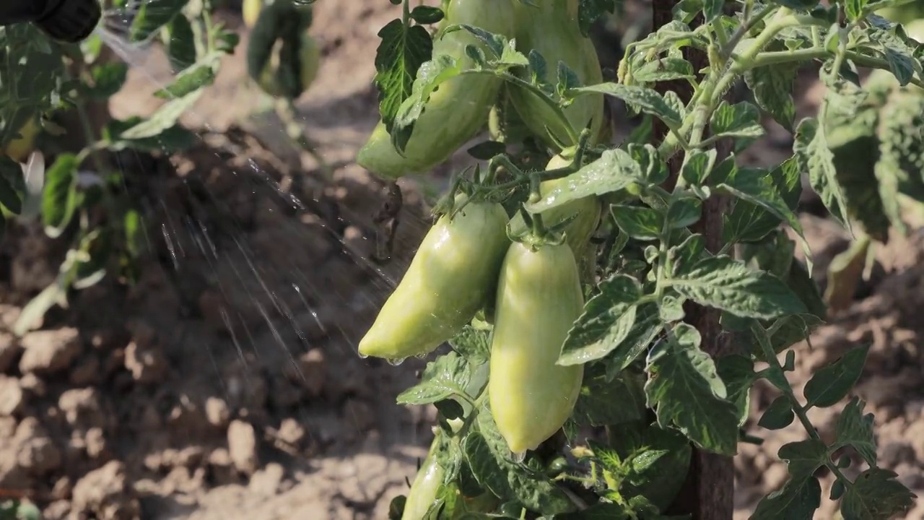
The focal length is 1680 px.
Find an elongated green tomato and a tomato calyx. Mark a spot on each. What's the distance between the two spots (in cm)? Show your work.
Elongated green tomato: pixel (534, 344), depth: about 77.8 cm
Tomato calyx: pixel (538, 230), depth: about 78.5 cm
Gap in the image plane: about 5.3 cm
Depth gap = 78.5 - 77.8 = 0.7 cm
Distance = sqrt(gap in the image plane^2 + depth gap^2) = sqrt(5.3^2 + 0.7^2) = 5.3 cm
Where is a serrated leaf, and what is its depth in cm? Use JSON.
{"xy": [736, 289], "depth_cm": 73.5}
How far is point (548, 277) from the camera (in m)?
0.78
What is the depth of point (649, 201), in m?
0.78
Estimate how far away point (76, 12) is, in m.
0.94
